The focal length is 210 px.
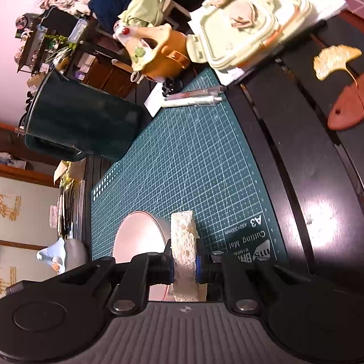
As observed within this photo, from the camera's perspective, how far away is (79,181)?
63.4 centimetres

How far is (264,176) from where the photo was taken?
190 millimetres

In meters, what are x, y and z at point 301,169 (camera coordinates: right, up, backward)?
(0.105, 0.013, -0.163)

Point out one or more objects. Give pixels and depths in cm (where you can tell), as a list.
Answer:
- pale round sponge (183,244): 10.9 cm
- dark slatted table (325,195): 14.1 cm
- red wooden fish (359,97)
- gingko leaf ornament (335,60): 14.2 cm

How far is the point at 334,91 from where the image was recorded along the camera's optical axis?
0.14m

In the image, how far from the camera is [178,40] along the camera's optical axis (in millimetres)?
290

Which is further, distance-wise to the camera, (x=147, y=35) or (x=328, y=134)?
(x=147, y=35)

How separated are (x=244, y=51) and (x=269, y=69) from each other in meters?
0.04

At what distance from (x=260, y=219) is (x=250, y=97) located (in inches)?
5.60

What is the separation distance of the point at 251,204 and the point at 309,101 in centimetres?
12.0

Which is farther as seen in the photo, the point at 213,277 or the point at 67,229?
the point at 67,229

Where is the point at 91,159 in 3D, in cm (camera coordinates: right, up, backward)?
(-29.4, 7.6, -63.3)

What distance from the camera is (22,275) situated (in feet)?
3.84

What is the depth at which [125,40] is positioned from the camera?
0.934ft

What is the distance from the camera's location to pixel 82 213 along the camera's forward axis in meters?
0.59

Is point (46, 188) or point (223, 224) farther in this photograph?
point (46, 188)

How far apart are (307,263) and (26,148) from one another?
10.157ft

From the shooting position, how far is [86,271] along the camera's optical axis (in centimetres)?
7.1
